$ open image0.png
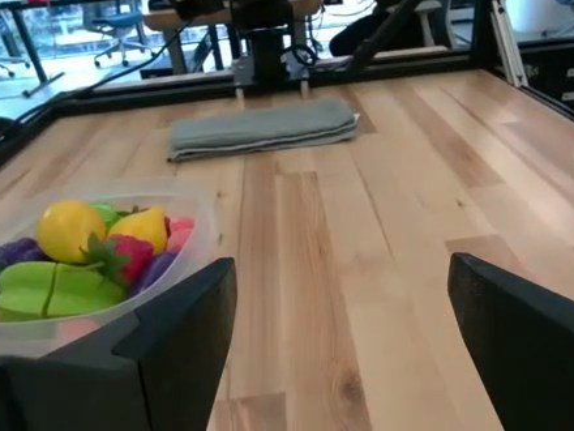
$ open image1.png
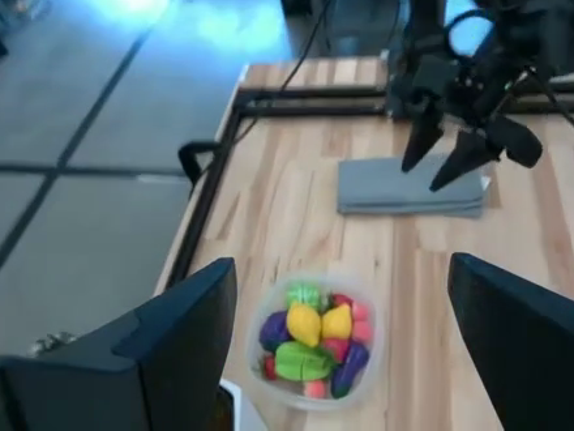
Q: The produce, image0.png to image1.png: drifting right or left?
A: right
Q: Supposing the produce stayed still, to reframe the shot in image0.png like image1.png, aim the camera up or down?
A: up
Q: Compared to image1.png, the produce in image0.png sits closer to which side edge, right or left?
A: left
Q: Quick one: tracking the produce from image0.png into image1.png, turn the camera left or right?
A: right
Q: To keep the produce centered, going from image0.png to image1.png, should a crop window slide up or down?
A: down
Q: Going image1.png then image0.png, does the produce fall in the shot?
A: no
